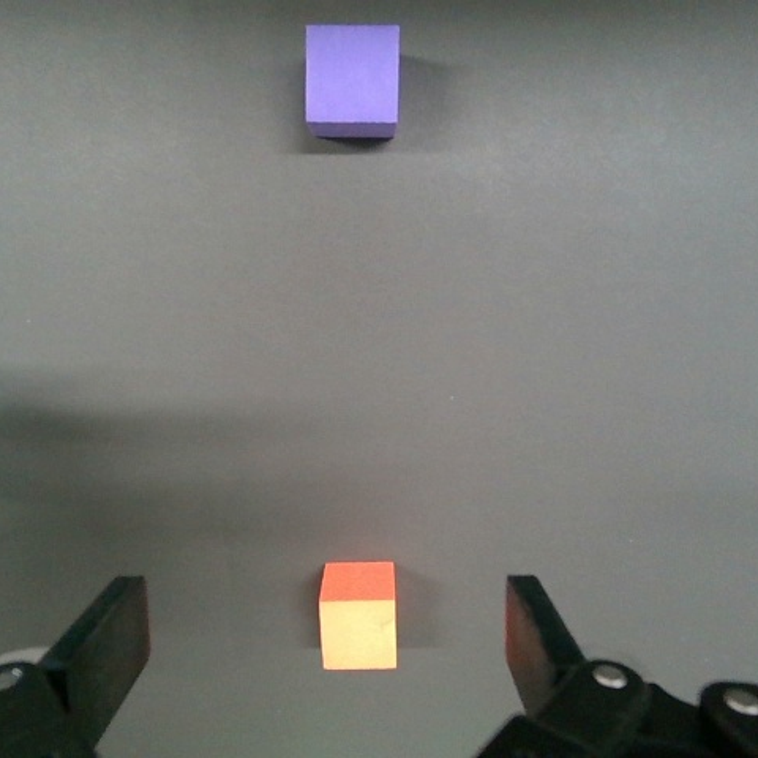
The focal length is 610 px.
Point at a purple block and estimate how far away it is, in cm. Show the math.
Location: (352, 62)
Edges: (307, 82), (398, 82)
Size in the image = 398 - 307 = 91 px
Actual size ~ 6.1 cm
Distance from the camera = focal length * actual size / size in the image = 610 * 6.1 / 91 = 40.9 cm
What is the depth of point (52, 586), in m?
0.553
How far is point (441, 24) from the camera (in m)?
0.441
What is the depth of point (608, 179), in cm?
46.0
